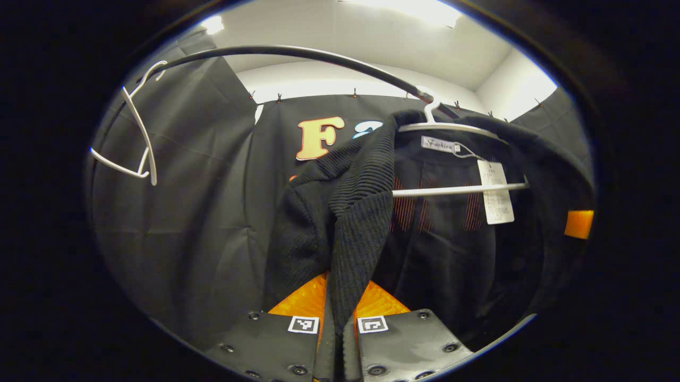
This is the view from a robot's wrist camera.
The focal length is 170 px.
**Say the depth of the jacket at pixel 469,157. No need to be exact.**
~164 mm

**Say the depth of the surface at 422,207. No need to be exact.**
~173 mm

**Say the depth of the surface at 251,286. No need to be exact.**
~713 mm

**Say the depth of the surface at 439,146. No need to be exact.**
~180 mm

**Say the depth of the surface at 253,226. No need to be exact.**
~846 mm

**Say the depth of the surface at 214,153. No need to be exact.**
~674 mm

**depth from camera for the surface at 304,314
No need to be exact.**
~73 mm

